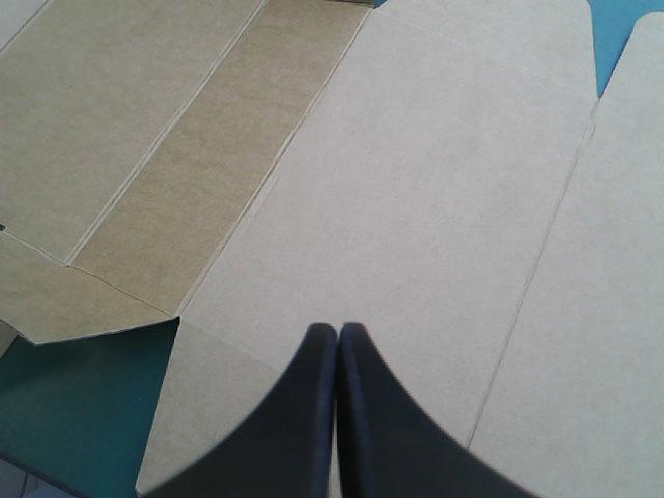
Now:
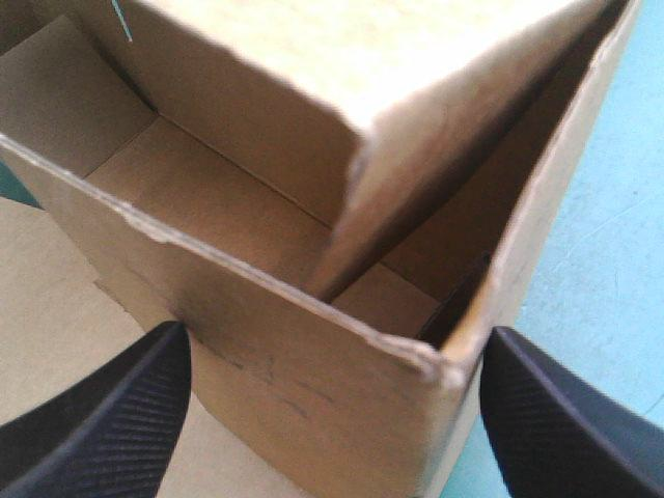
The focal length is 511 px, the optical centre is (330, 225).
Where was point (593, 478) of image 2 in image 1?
on the gripper
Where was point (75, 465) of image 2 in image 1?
on the gripper
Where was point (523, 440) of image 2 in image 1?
on the gripper
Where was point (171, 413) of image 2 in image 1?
on the gripper
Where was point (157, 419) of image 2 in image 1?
on the gripper
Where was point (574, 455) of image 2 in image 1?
on the gripper
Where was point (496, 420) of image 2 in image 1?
on the gripper
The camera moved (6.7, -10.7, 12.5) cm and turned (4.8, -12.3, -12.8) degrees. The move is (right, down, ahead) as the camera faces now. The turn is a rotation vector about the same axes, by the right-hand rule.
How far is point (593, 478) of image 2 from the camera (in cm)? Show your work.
Same point in image 1: it moves with the camera, so can't triangulate
Depth ≈ 7.5 cm
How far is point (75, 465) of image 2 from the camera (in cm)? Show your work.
Same point in image 1: it moves with the camera, so can't triangulate
Depth ≈ 7.1 cm
